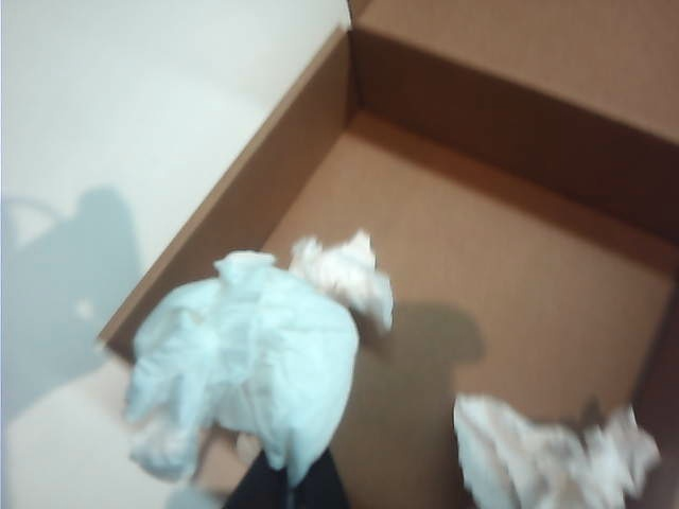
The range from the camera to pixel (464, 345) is 0.23 meters.
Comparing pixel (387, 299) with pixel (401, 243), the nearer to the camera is pixel (387, 299).
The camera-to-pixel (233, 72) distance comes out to 0.32 meters.
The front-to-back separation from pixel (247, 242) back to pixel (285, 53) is 0.07 meters.
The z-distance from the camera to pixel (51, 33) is 0.36 meters.
